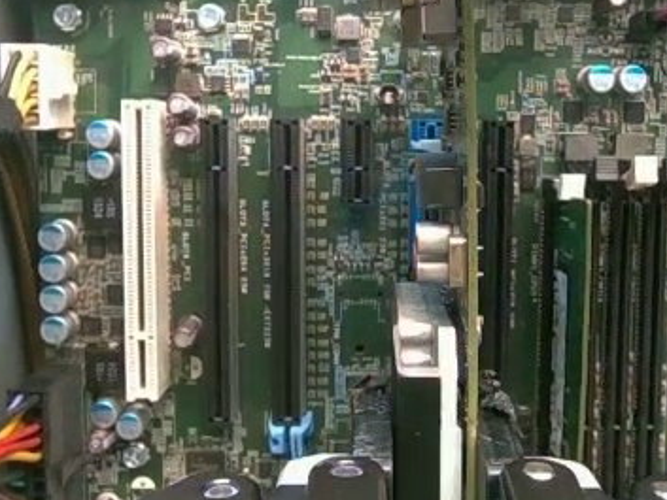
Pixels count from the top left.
What is the depth value of pixel x=316, y=102?
Answer: approx. 219 millimetres
camera to pixel x=38, y=182 distance pls
Answer: approx. 225 millimetres
How far away does pixel x=244, y=180 sit from the point where this was shot?
Answer: approx. 224 millimetres
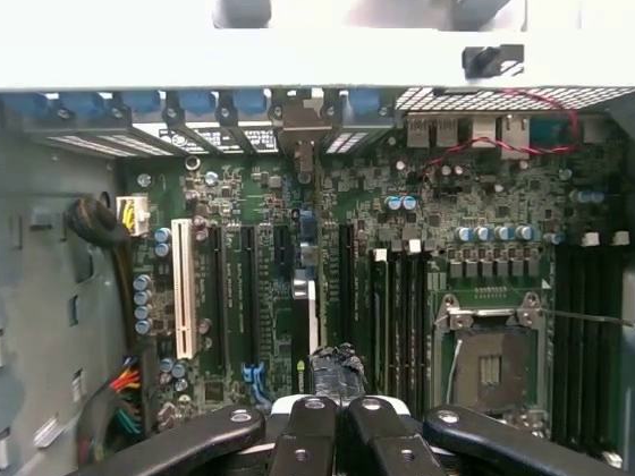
What is the depth value of pixel x=23, y=379?
Answer: approx. 180 millimetres
camera to pixel x=234, y=176 distance pls
Answer: approx. 280 millimetres
How far away does pixel x=580, y=355 sit from the point where this was shot?
Answer: approx. 300 millimetres
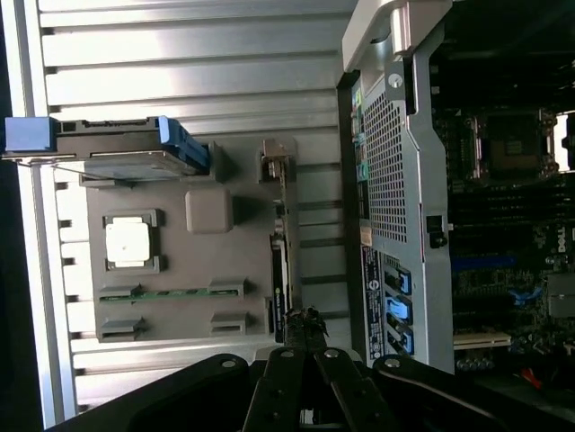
What is the depth value of pixel x=527, y=167?
Answer: approx. 363 millimetres
camera to pixel x=406, y=131 distance pls
Answer: approx. 224 millimetres
How far away does pixel x=278, y=47 sit from the point where this was shot?
Answer: approx. 371 millimetres
